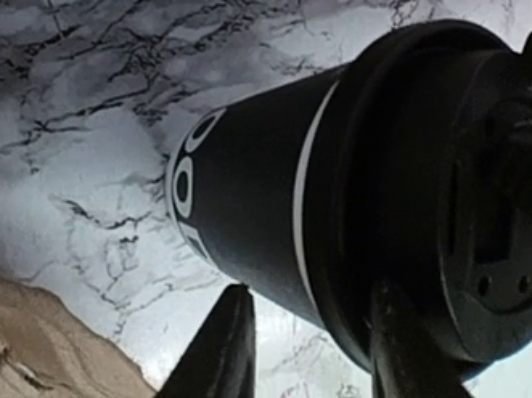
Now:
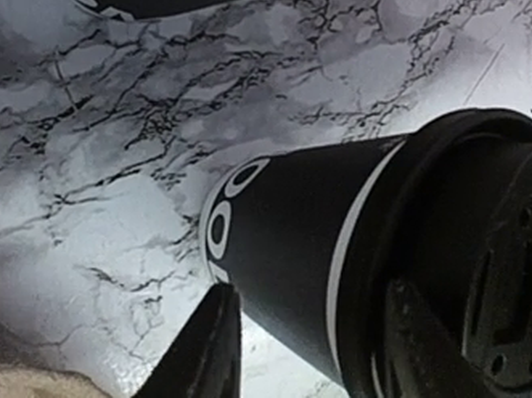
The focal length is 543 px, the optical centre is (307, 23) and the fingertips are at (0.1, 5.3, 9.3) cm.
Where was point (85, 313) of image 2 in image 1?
[58, 249]
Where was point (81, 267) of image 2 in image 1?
[56, 198]
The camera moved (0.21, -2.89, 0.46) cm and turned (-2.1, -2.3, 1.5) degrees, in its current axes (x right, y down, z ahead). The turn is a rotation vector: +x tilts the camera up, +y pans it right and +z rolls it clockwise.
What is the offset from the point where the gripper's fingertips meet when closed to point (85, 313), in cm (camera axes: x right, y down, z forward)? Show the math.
Match in image 1: (58, 249)
Lens distortion: too large to triangulate
Estimated depth ≈ 15.8 cm
Right of the camera ≈ -7.6 cm
Down from the camera ≈ 10.0 cm
From the fingertips = (right, down, depth) - fingertips = (-7.6, 10.0, 15.8) - (0.1, 5.3, 9.3) = (-7.7, 4.7, 6.5) cm
Between the fingers? no
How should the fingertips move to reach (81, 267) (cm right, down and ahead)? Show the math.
Match in image 1: (56, 198)
Lens distortion: too large to triangulate
Estimated depth ≈ 16.1 cm
Right of the camera ≈ -7.7 cm
Down from the camera ≈ 8.3 cm
From the fingertips = (right, down, depth) - fingertips = (-7.7, 8.3, 16.1) - (0.1, 5.3, 9.3) = (-7.8, 3.0, 6.8) cm
Between the fingers? no
